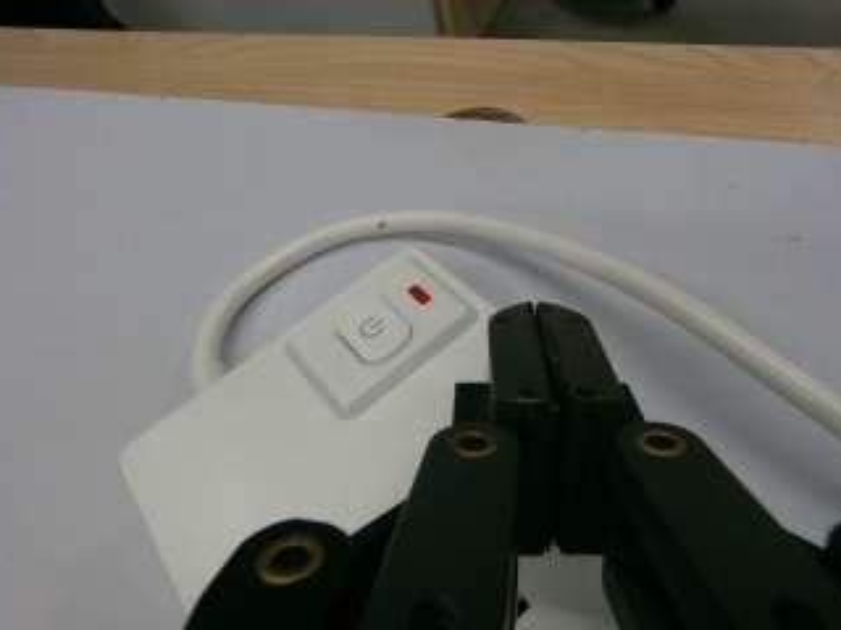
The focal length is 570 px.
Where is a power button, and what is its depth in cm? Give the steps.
Location: (371, 326)
Edges: (351, 348), (390, 309)
Size in pixels = √((390 - 351)² + (348 - 309)²) = 55 px
Actual size ≈ 1.3 cm
Depth = focal length · actual size / size in pixels = 570 · 1.3 / 55 = 13.5 cm
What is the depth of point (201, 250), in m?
0.198
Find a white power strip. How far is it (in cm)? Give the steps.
Location: (295, 444)
Edges: (159, 546), (490, 312)
Size in pixels = √((490 - 159)² + (546 - 312)²) = 405 px
Actual size ≈ 8.1 cm
Depth = focal length · actual size / size in pixels = 570 · 8.1 / 405 = 11.4 cm
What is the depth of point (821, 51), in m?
0.250
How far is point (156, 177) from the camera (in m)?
0.230
